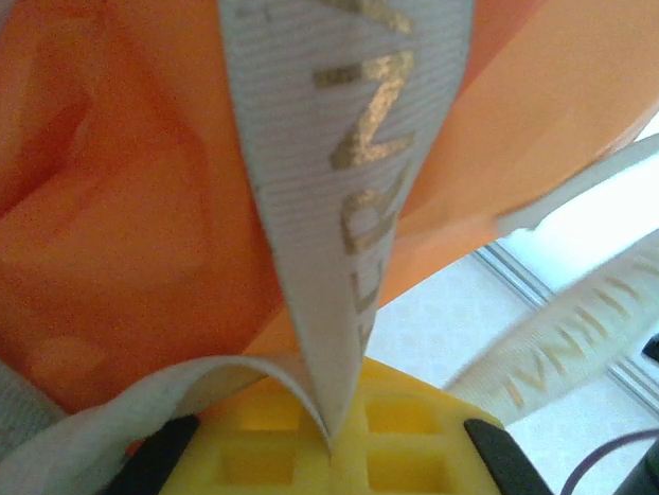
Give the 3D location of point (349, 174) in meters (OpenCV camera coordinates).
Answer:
(0.003, -0.010, 0.054)

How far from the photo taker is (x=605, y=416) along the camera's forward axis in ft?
2.320

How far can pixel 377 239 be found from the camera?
0.062 m

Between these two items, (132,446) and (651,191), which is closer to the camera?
(132,446)

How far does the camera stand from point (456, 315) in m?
0.713

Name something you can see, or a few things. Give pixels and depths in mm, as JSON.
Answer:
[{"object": "ribbon", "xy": [350, 151], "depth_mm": 53}]

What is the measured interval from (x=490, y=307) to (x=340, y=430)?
2.375 feet

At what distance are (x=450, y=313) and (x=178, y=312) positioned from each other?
69.8 cm

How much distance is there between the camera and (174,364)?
6.4cm

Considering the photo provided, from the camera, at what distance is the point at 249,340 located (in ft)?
0.215

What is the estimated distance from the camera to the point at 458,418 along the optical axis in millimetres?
64

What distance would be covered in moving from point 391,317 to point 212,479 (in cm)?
66.0

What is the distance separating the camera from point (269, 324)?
64 millimetres

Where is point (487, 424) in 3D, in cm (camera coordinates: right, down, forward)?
(2.4, 2.7, 6.3)

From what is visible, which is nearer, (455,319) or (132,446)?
(132,446)

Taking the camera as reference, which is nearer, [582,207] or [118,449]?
[118,449]

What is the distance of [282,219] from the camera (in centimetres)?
5.5

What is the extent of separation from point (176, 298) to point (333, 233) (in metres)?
0.025
